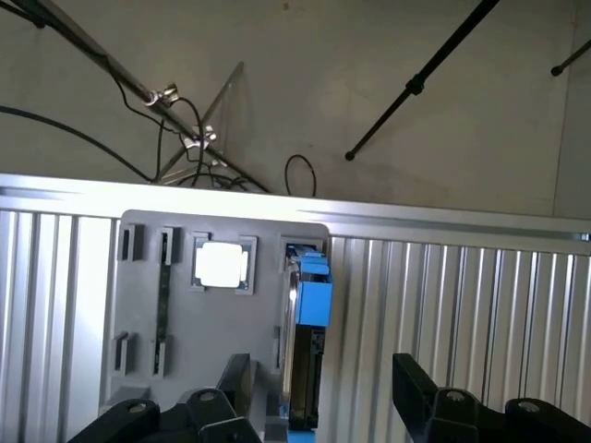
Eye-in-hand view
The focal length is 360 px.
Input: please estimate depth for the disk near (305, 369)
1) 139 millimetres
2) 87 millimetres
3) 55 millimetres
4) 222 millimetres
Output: 4
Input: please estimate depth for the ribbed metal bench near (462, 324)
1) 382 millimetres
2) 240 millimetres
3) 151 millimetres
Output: 1
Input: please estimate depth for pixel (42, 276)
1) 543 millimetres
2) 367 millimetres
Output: 2
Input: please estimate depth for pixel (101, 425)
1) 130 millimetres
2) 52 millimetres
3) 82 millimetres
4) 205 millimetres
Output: 3
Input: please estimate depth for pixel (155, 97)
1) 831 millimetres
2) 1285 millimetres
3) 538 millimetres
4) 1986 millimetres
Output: 3
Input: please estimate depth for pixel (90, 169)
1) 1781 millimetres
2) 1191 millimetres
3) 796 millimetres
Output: 2
